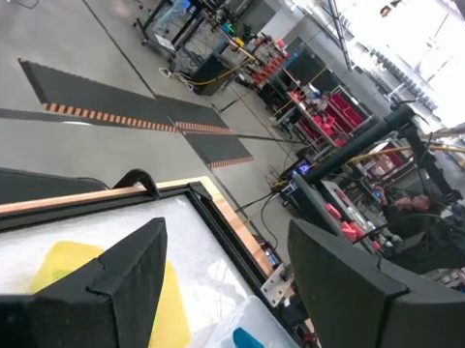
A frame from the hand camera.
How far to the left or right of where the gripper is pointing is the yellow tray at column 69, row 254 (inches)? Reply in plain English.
6.7 inches left or so.
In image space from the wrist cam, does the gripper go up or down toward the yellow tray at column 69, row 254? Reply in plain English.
Should be down.
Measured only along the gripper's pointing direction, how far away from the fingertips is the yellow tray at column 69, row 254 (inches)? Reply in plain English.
Approx. 8.9 inches.
